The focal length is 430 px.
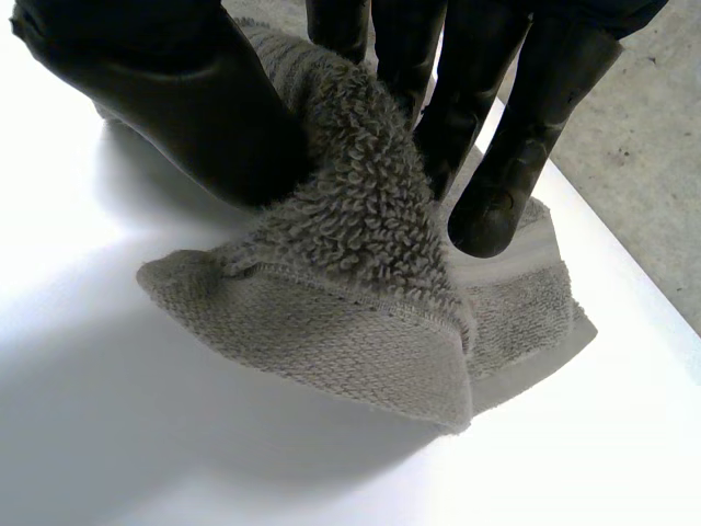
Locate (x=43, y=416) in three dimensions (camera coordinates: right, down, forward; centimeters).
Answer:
(-12.1, 6.3, 17.1)

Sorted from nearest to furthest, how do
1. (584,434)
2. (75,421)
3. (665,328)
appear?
(75,421) < (584,434) < (665,328)

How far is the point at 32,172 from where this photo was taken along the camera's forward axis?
232 millimetres

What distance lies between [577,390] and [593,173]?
41.3 cm

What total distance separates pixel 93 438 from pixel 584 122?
0.676 m

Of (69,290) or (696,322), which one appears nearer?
(69,290)

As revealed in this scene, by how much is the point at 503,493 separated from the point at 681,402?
0.270m

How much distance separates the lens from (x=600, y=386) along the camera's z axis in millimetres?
335

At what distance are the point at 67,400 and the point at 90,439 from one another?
0.063ft

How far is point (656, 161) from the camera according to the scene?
1.850 feet

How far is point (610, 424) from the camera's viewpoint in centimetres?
31.7

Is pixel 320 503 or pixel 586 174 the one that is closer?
pixel 320 503

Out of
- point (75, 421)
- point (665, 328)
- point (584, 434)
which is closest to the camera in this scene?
point (75, 421)

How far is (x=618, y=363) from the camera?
0.370 m

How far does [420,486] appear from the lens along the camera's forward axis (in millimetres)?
225

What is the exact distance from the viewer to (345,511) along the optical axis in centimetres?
20.2

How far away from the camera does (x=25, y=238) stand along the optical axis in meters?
0.208

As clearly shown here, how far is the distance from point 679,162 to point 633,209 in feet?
0.251

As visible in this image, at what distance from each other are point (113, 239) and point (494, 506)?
25.2cm

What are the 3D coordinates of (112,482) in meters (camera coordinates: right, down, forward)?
(-0.093, 0.089, 0.170)

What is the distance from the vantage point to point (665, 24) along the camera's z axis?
0.534m

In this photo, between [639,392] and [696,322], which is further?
[696,322]

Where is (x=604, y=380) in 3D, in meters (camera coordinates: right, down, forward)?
(0.206, 0.097, 0.343)
